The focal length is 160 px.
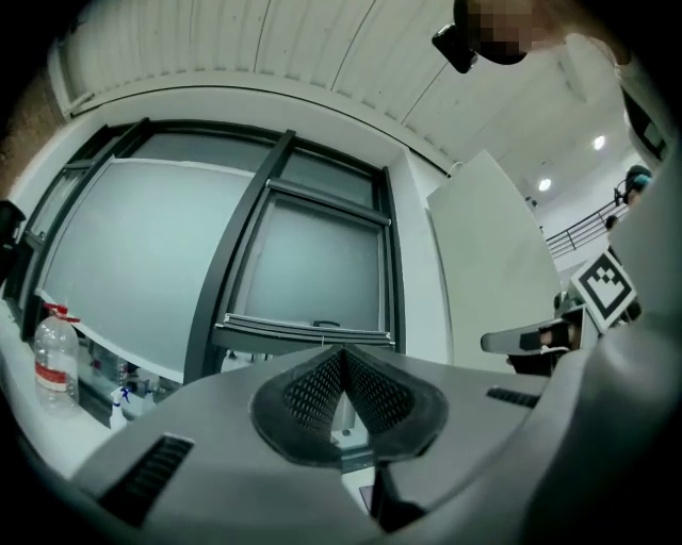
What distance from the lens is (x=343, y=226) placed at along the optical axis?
3.407ft

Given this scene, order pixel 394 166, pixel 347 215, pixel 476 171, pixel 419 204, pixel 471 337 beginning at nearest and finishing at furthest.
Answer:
pixel 471 337 → pixel 476 171 → pixel 419 204 → pixel 347 215 → pixel 394 166

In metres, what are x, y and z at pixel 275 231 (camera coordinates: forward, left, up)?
(0.843, 0.366, 0.215)

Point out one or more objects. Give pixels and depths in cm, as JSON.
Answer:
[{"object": "screen", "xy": [321, 267], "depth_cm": 87.6}]

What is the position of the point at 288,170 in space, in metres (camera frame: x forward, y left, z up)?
(1.127, 0.423, 0.791)

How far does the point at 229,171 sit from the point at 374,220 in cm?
102.3

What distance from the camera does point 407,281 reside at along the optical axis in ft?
2.896

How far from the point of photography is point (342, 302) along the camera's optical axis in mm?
851

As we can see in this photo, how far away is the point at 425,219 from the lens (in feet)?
2.708

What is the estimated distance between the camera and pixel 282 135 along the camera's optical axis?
1001 mm

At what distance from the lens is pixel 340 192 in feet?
4.125

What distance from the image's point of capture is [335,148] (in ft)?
4.064

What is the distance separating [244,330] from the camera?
0.567m

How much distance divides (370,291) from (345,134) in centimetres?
128.3

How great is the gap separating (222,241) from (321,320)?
1.912 ft

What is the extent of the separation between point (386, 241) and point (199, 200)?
1166 millimetres

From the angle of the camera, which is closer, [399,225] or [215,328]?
[215,328]

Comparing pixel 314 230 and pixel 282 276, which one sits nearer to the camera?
pixel 282 276
